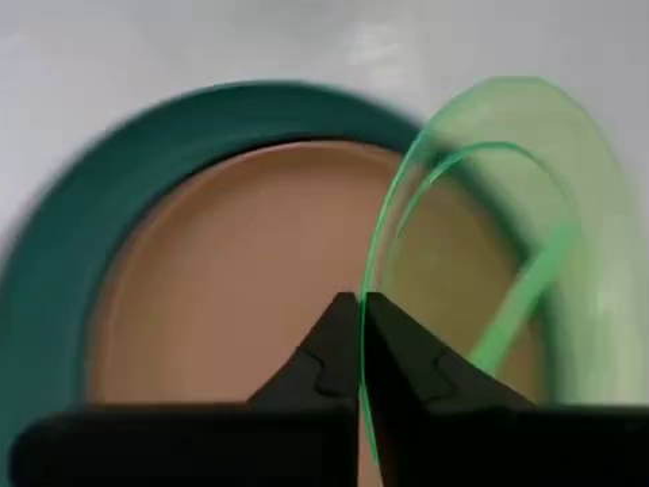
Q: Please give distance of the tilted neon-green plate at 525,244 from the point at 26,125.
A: 29.5 cm
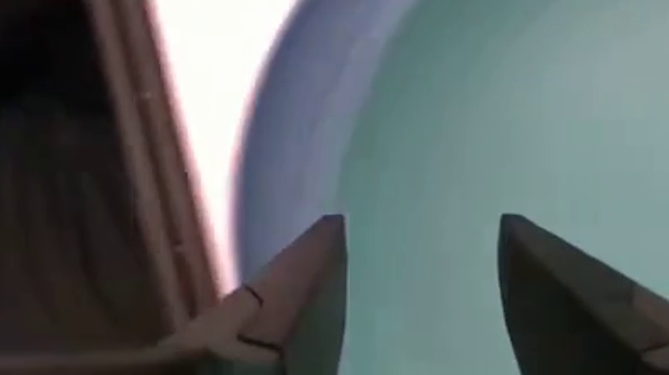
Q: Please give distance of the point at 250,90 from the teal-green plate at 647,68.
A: 13.4 cm
